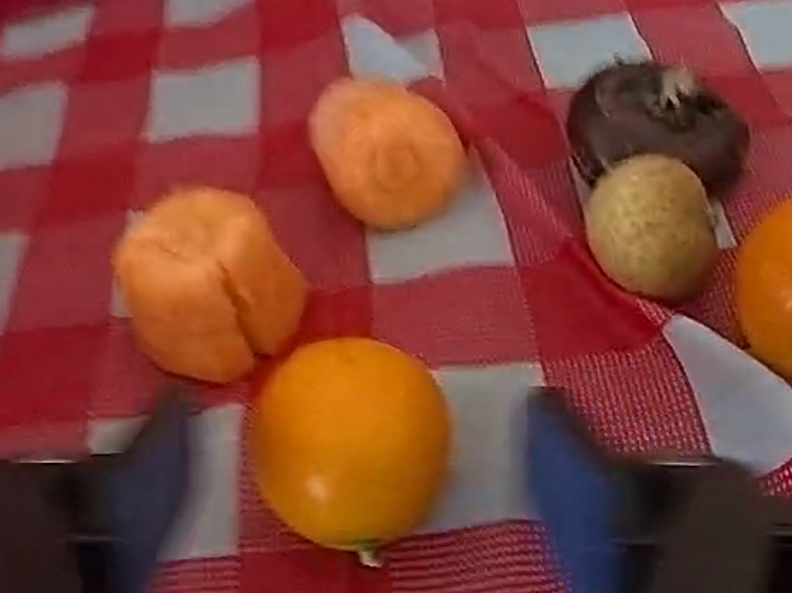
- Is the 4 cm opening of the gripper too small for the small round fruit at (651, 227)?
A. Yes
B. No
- B
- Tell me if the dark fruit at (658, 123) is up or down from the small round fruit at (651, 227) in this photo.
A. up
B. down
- A
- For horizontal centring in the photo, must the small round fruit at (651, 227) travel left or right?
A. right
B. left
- B
